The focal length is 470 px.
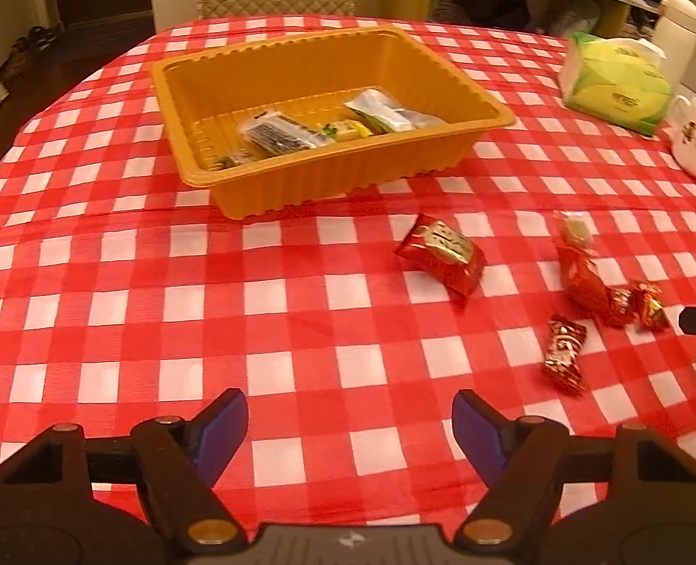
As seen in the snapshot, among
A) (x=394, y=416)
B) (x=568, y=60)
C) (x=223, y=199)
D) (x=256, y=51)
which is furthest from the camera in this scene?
(x=568, y=60)

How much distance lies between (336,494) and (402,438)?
0.165 ft

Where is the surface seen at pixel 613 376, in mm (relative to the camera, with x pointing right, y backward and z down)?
(185, -285, 65)

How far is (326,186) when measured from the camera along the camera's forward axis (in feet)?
1.160

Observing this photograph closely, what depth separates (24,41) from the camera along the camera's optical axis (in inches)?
80.40

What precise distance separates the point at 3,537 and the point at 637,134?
0.667 meters

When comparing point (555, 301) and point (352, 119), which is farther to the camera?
point (352, 119)

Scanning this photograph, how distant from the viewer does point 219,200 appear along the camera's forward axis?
31.7cm

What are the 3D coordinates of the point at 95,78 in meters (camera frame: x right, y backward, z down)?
(-0.322, -0.494, -0.259)

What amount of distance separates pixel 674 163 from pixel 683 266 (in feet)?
0.666

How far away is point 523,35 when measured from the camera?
673mm

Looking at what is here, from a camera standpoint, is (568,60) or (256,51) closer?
(256,51)

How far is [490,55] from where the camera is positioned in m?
0.593

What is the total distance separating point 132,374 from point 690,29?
76.4 centimetres

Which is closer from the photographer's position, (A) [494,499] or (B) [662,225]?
(A) [494,499]

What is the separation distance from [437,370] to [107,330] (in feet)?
0.704

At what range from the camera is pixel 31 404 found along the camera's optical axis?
0.792ft

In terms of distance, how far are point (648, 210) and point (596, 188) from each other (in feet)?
0.200

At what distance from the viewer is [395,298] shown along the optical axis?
0.314 m

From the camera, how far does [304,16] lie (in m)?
0.623

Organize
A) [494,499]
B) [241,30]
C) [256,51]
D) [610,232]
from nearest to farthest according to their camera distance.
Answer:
[494,499] → [610,232] → [256,51] → [241,30]

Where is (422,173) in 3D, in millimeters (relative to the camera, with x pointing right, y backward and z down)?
(65, -401, -96)

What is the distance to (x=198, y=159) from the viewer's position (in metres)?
0.383
